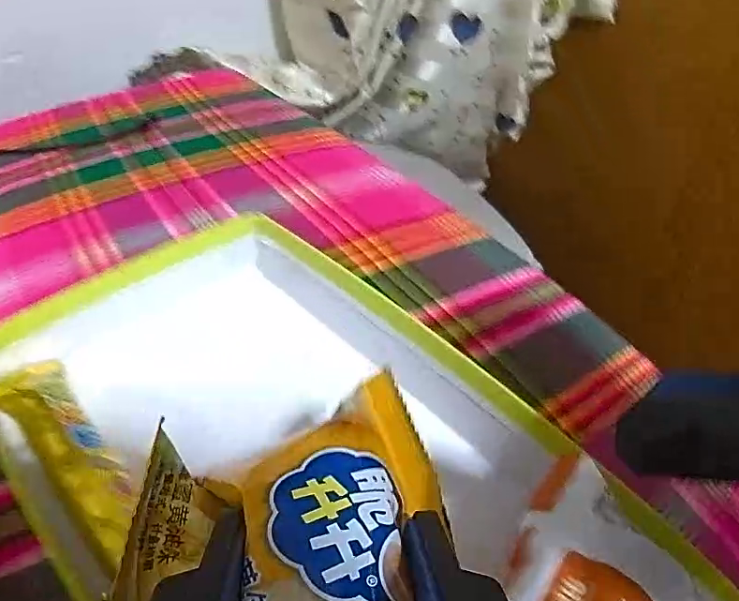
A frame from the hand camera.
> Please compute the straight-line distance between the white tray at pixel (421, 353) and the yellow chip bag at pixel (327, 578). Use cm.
~13.7 centimetres
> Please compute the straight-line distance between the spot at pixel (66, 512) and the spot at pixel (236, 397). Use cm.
~8.7 centimetres
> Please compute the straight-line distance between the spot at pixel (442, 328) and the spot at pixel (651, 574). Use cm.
~17.1 centimetres
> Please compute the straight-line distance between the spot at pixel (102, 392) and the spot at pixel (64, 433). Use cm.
~4.2 centimetres
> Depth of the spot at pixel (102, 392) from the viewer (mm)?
Approximately 214 millimetres.
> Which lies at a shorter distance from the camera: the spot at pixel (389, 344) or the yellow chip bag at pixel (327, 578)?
The yellow chip bag at pixel (327, 578), it seems.
